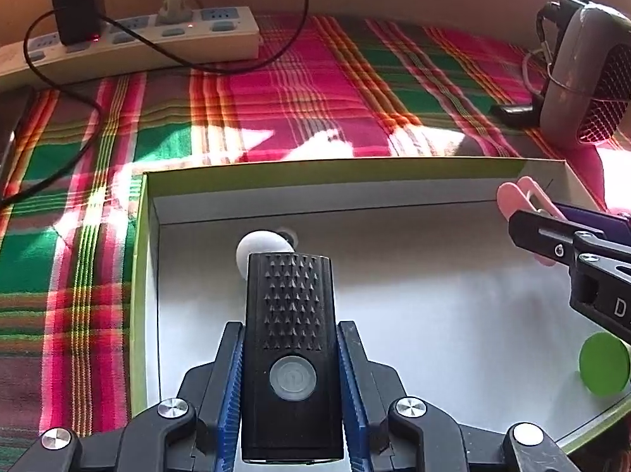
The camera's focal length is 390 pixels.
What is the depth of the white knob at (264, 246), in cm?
15.8
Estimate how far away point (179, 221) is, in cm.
18.1
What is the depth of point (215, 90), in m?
0.27
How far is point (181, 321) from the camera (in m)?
0.15
